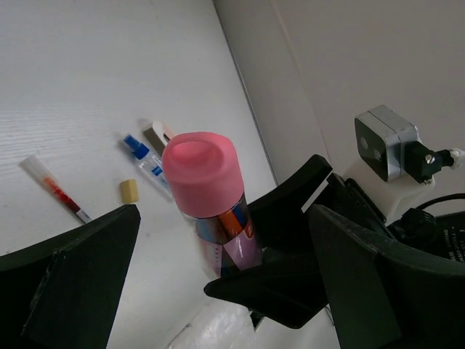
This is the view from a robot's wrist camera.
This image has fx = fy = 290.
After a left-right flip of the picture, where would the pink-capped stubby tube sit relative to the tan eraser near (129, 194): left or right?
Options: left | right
left
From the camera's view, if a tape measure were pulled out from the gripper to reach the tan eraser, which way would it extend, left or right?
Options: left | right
left
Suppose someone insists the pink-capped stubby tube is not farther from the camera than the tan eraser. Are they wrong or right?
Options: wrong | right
right
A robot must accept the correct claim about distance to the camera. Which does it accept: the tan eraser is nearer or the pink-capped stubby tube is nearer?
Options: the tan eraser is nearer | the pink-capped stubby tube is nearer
the pink-capped stubby tube is nearer
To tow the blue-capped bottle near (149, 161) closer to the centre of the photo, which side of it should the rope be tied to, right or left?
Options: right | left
right
